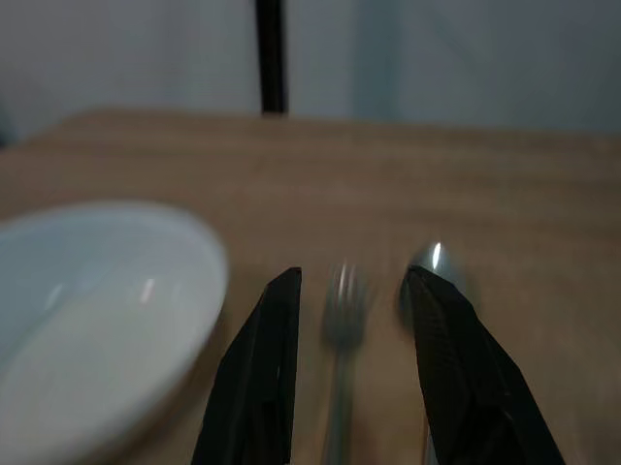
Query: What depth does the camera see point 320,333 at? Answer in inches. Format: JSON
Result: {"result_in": 7.9}
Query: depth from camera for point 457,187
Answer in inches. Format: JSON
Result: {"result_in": 13.5}
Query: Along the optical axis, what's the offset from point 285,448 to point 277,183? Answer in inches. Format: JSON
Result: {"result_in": 10.7}
